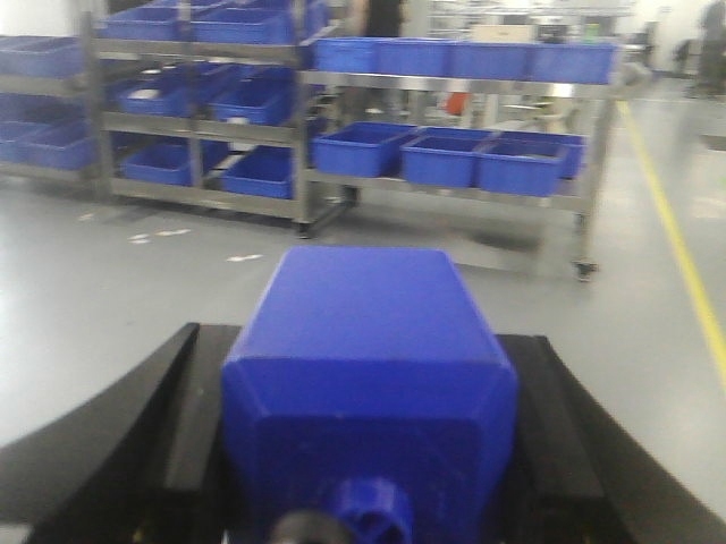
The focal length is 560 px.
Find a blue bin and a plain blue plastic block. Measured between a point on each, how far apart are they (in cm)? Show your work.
Blue bin: at (568, 62), depth ≈ 205.8 cm
Plain blue plastic block: at (369, 380), depth ≈ 8.0 cm
Gap in the image plane ≈ 105.7 cm
Depth gap = 205.8 − 8.0 = 197.8 cm
Straight-line distance = √(gap in the image plane² + depth gap²) = √(105.7² + 197.8²) = 224.3 cm
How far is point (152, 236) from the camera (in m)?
2.822
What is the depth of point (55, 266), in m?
2.550
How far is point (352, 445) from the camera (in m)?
0.078
